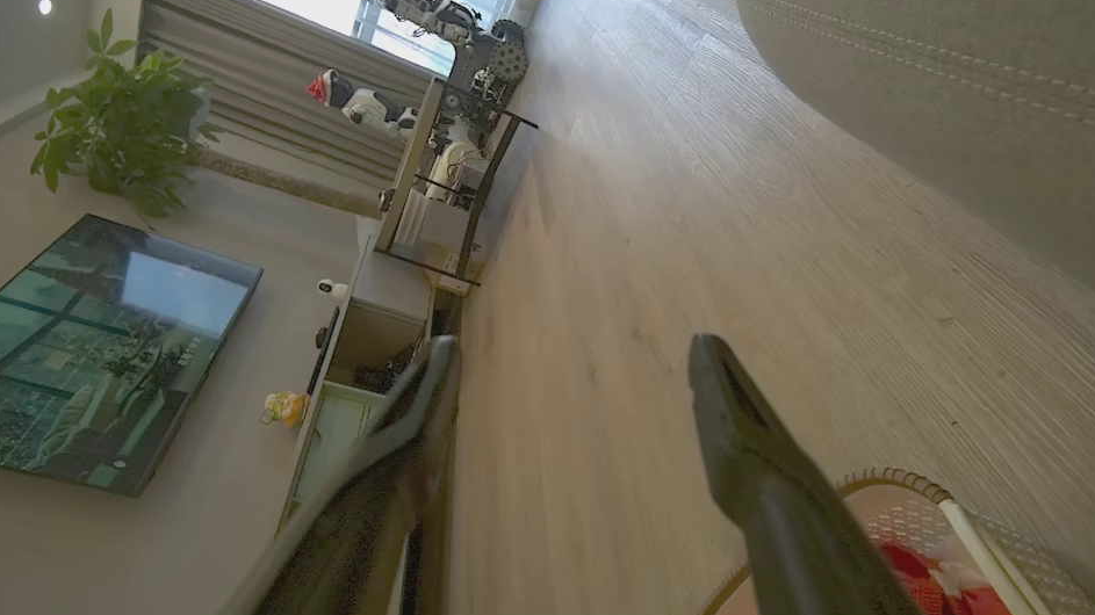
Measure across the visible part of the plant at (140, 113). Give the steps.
True size ≈ 83.4 cm
Endpoints: (92, 188), (179, 55)
Apparent size = sqrt((179 - 92)^2 + (188 - 55)^2) = 159 px
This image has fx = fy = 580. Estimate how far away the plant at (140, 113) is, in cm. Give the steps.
Distance from the camera = focal length * true size / apparent size = 580 * 83.4 / 159 = 304.2 cm
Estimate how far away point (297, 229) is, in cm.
311.0
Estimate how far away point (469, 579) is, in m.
1.52
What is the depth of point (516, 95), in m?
3.17
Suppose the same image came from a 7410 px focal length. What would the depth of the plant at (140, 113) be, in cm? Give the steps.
Distance from the camera = focal length * true size / apparent size = 7410 * 83.4 / 159 = 3886.8 cm
